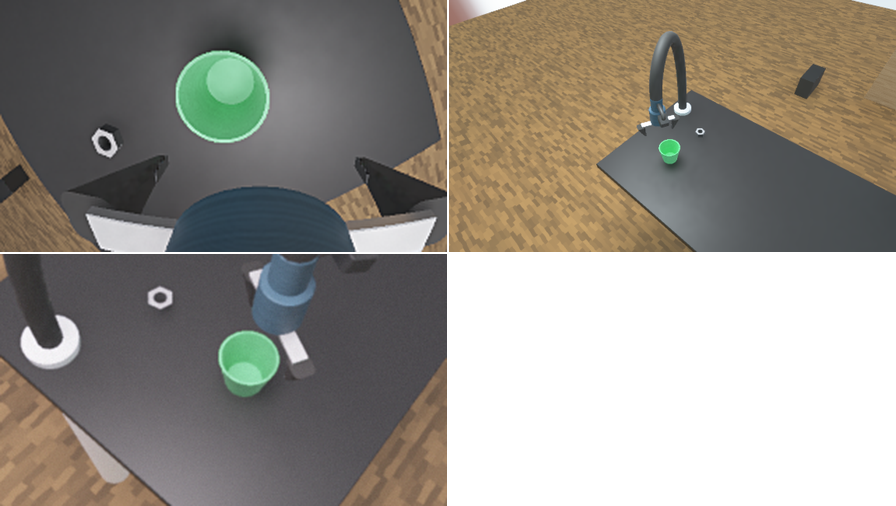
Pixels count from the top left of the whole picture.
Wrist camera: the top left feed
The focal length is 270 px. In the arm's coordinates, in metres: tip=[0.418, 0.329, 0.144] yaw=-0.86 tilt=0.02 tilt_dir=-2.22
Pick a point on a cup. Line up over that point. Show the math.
Cup: at (222, 97)
Going straight down, the gripper lands at: (261, 93)
Offset right in the image ~ -0.047 m
Offset up in the image ~ -0.019 m
Image right, in the arm's axes = (cos(yaw), sin(yaw)) = (cos(-0.86), sin(-0.86)) = (0.652, -0.758)
Image up, in the arm's axes = (-sin(yaw), cos(yaw)) = (0.758, 0.652)
Move = offset right * image right + offset up * image up = -0.047 * (0.652, -0.758) + (-0.019) * (0.758, 0.652) = (-0.045, 0.023) m
Goal = tip + move = (0.418, 0.329) + (-0.045, 0.023) = (0.373, 0.352) m
Distance to move = sqrt((-0.045)**2 + 0.023**2) = 0.051 m
Already lined up (within 0.02 m)? 0.051 >= 0.02, so no
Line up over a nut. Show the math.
Nut: at (105, 143)
Going straight down, the gripper lands at: (261, 93)
Offset right in the image ~ -0.227 m
Offset up in the image ~ -0.091 m
Image right, in the arm's axes = (cos(yaw), sin(yaw)) = (cos(-0.86), sin(-0.86)) = (0.652, -0.758)
Image up, in the arm's axes = (-sin(yaw), cos(yaw)) = (0.758, 0.652)
Move = offset right * image right + offset up * image up = -0.227 * (0.652, -0.758) + (-0.091) * (0.758, 0.652) = (-0.217, 0.113) m
Goal = tip + move = (0.418, 0.329) + (-0.217, 0.113) = (0.201, 0.442) m
Distance to move = sqrt((-0.217)**2 + 0.113**2) = 0.245 m
Already lined up (within 0.02 m)? 0.245 >= 0.02, so no
